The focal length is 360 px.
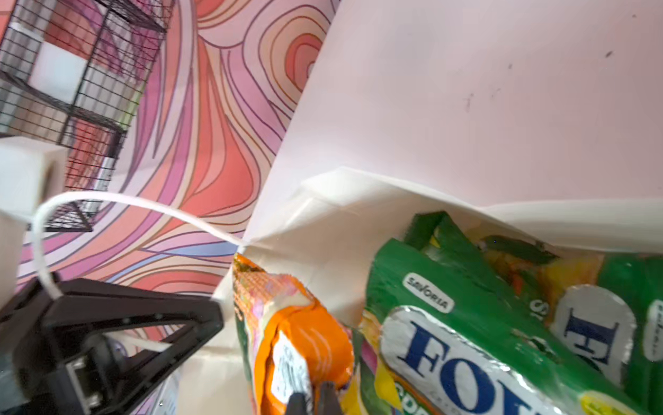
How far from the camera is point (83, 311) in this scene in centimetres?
16.1

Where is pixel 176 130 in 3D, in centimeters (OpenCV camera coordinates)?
(-25.9, -11.9, 57.1)

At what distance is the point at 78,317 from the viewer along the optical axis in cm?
15.7

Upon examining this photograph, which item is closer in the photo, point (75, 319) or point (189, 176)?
point (75, 319)

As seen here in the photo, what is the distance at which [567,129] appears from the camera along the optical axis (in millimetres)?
349

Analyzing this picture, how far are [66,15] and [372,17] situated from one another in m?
0.422

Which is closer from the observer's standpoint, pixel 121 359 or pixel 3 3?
pixel 121 359

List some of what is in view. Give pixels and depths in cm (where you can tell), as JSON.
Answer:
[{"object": "orange snack packet", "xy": [302, 335], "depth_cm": 9.9}, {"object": "white cord handle", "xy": [126, 203]}]

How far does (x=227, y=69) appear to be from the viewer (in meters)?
0.594

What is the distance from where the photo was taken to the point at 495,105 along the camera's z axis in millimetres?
400

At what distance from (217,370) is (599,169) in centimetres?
34.2

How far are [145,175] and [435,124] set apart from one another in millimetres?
448

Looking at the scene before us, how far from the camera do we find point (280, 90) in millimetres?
671

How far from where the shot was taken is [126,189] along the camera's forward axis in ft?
1.801

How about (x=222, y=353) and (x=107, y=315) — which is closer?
(x=107, y=315)

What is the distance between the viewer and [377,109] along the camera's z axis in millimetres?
508

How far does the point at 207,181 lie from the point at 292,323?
22.73 inches

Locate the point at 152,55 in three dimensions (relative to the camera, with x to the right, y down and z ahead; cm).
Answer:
(-24.7, -19.5, 47.0)
